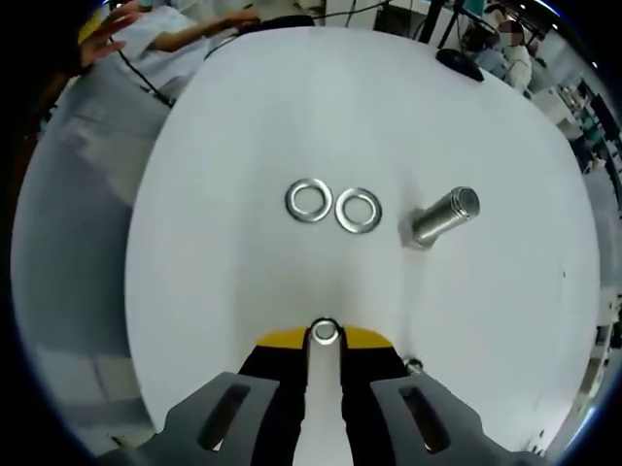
- small washer position in the image: <326, 333>
- estimated depth of point <210, 241>: 14.6 centimeters
